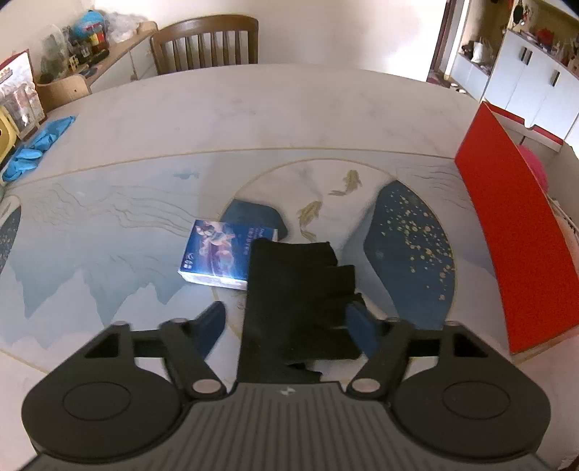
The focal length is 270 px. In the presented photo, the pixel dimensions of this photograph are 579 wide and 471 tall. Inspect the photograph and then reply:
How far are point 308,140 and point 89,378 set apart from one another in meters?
0.346

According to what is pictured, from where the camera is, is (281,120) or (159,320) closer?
(159,320)

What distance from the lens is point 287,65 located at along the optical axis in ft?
1.590

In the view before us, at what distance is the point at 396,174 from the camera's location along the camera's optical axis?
310mm

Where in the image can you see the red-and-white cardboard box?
[514,232]

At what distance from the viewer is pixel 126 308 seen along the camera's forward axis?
216 millimetres

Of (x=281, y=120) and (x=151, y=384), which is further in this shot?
(x=281, y=120)

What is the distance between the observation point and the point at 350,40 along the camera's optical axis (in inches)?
36.85

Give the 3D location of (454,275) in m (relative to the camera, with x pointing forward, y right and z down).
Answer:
(0.236, 0.171, 0.035)

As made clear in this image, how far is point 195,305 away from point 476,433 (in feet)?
0.726

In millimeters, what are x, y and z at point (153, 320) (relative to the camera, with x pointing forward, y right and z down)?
(212, -119, 70)

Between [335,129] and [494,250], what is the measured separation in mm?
263

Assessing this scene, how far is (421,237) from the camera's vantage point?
261 mm

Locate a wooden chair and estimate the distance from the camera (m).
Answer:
[206,44], 0.869 m

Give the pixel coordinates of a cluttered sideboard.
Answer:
[72, 54]

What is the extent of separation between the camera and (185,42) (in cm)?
84.3

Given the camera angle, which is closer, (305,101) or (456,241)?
(456,241)

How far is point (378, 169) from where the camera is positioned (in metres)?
0.314

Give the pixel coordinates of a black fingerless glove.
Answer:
(295, 290)

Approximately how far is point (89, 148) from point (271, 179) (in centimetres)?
33.3

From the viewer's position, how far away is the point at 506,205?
0.718 ft

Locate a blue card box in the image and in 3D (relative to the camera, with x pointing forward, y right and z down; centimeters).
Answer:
(221, 254), at (21.6, -5.4, 1.1)
